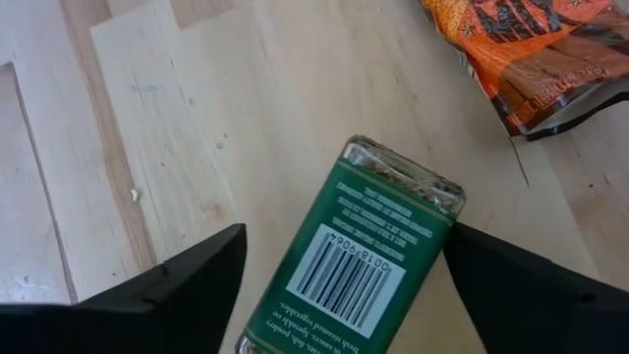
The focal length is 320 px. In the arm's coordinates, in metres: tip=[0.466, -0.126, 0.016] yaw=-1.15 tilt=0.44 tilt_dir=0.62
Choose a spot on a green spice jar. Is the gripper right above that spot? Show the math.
Green spice jar: pixel (366, 247)
Going straight down, the gripper lands at: (346, 235)
Offset right in the picture ≈ 0.006 m
Offset up in the picture ≈ -0.002 m
Picture right, in the arm's axes = (cos(yaw), sin(yaw)) = (cos(-1.15), sin(-1.15)) = (0.408, -0.913)
Picture up, in the arm's axes = (-sin(yaw), cos(yaw)) = (0.913, 0.408)
Move = offset right × picture right + offset up × picture up = 0.006 × (0.408, -0.913) + (-0.002) × (0.913, 0.408) = (0.001, -0.006) m
Target = tip + move = (0.466, -0.126) + (0.001, -0.006) = (0.467, -0.132) m
Length of the move = √(0.001² + (-0.006)²) = 0.006 m
Lined up (within 0.02 m)? 0.006 < 0.02, so yes
